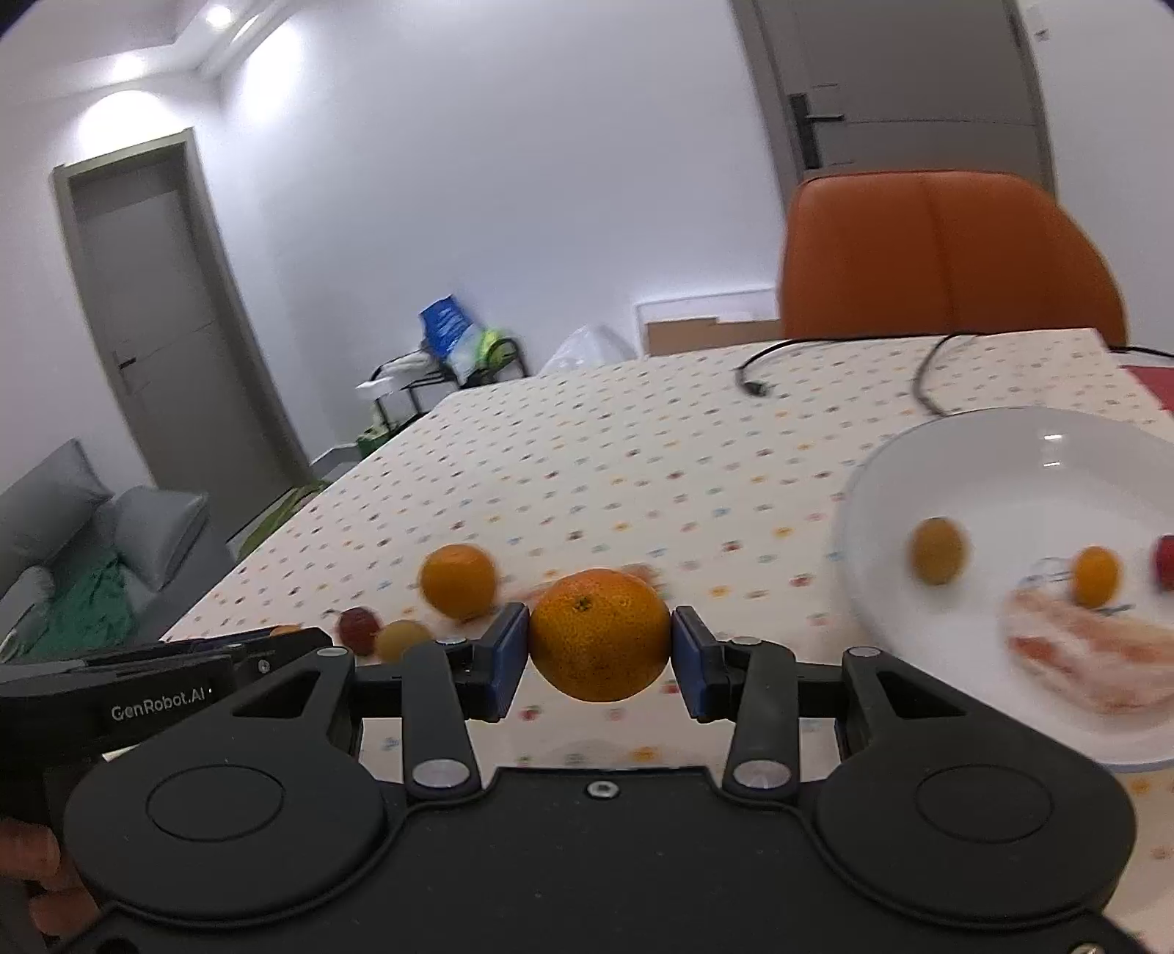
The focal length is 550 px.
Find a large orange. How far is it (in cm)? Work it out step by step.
Location: (601, 624)
Endpoints: (599, 569), (599, 701)
Apparent span = 701 - 569 = 132 px
Physical span ≈ 3.2 cm
Distance from the camera = focal length · physical span / apparent span = 550 · 3.2 / 132 = 13.3 cm
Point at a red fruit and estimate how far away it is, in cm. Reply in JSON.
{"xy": [360, 624], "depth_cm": 25.0}
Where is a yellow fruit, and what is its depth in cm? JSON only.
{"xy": [939, 548], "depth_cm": 18.7}
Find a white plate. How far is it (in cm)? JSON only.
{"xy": [1033, 481], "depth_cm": 20.9}
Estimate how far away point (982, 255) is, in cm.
51.0
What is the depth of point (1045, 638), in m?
0.136
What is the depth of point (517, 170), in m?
1.610
